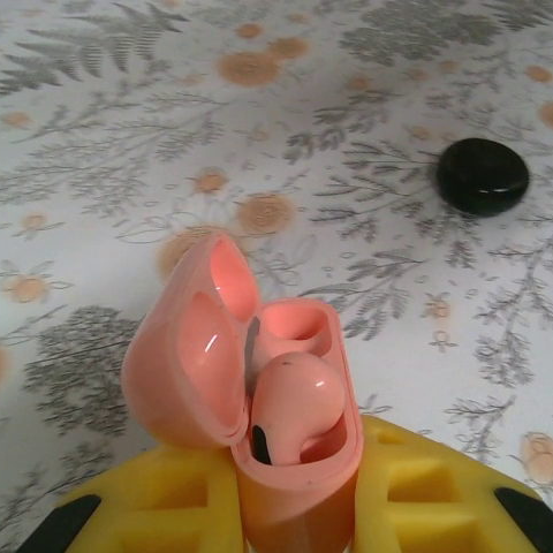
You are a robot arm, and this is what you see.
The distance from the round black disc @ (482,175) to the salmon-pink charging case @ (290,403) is 20.0 cm.
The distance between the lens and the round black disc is 22.8 cm.
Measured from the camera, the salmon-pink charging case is 6.8 cm away.
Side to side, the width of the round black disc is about 4.6 cm.
